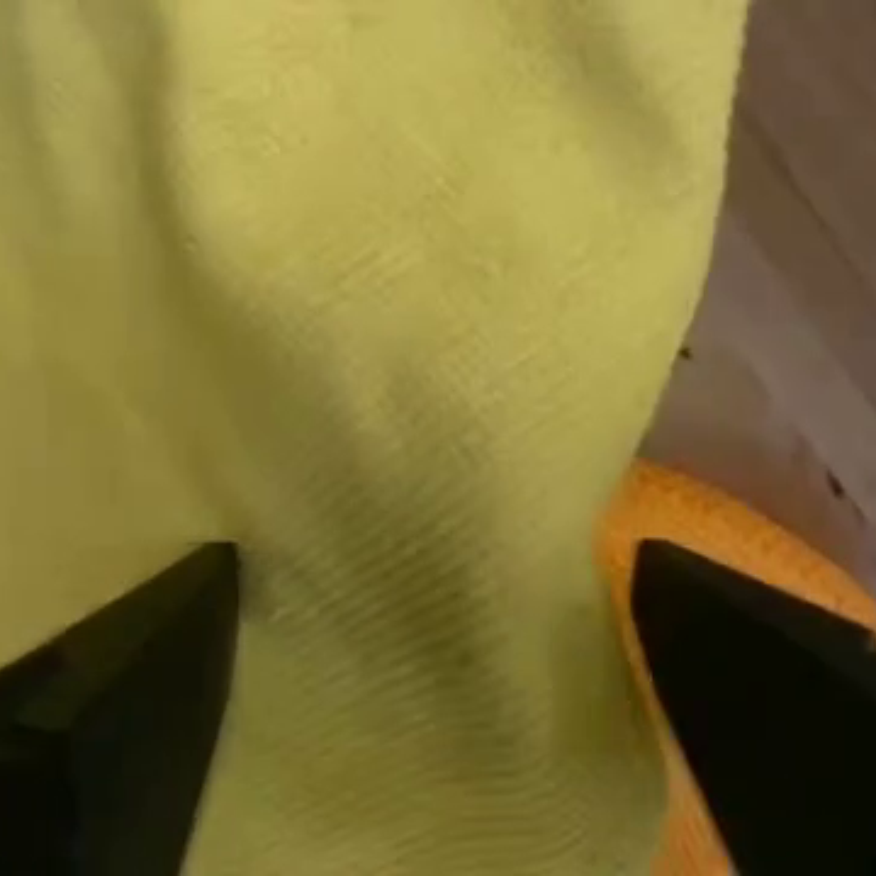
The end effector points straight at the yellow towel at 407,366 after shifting 0.2 in to the left and 1.2 in up.
